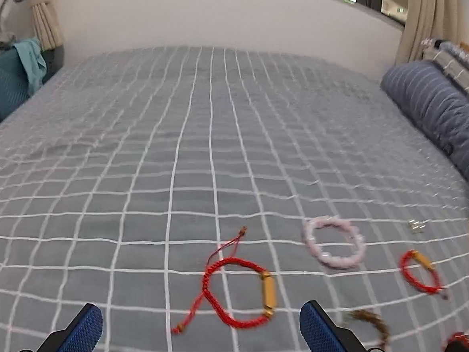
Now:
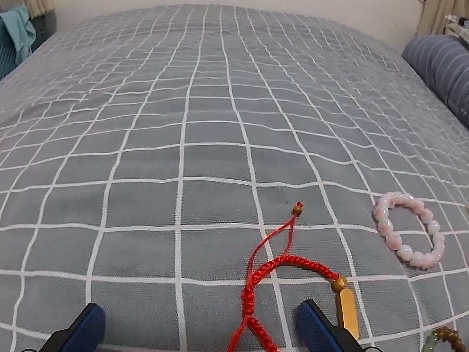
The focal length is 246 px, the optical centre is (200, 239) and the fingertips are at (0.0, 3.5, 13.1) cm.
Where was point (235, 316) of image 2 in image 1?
[198, 291]
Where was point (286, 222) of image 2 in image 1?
[234, 239]
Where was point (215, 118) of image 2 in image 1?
[196, 168]
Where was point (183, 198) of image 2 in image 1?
[170, 225]
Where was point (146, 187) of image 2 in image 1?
[147, 217]
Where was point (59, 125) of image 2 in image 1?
[80, 166]
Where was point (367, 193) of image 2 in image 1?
[300, 218]
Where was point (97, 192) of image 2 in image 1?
[115, 219]
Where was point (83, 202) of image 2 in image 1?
[106, 225]
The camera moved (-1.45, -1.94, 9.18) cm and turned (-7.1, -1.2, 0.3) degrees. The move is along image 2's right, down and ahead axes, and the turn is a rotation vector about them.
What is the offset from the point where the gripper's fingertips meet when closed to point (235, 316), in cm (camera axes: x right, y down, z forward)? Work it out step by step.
In image 1: (198, 291)
Lens distortion: small
Without the rotation = (198, 291) rotated by (7.1, 1.2, -0.3) degrees = (203, 260)
Parallax in y = 260 - 316 = -56 px
Pixels from centre = 260 - 239 = 21 px
Depth = (focal length · move down - pixels from centre · move ahead) / parallax = (246 · (-1.94) - 21 · 9.18) / (-56) = (-477.24 - 192.78) / (-56) = -670.02 / (-56) = 12.0 cm
Right of the camera ≈ 1.8 cm
Down from the camera ≈ 4.0 cm
From the fingertips = (right, down, depth) - fingertips = (1.8, 4.0, 12.0) - (0.0, 3.5, 13.1) = (1.8, 0.5, -1.1) cm
Between the fingers? yes
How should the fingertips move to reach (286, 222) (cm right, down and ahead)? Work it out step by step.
In image 1: (234, 239)
Lens distortion: small
Without the rotation = (234, 239) rotated by (7.1, 1.2, -0.3) degrees = (239, 208)
Parallax in x = 239 - 286 = -47 px
Pixels from centre = 239 - 200 = 39 px
Depth = (focal length · move right - pixels from centre · move ahead) / parallax = (246 · (-1.45) - 39 · 9.18) / (-47) = (-356.7 - 358.02) / (-47) = -714.72 / (-47) = 15.2 cm
Right of the camera ≈ 5.5 cm
Down from the camera ≈ -1.1 cm
From the fingertips = (right, down, depth) - fingertips = (5.5, -1.1, 15.2) - (0.0, 3.5, 13.1) = (5.5, -4.6, 2.1) cm
Between the fingers? no
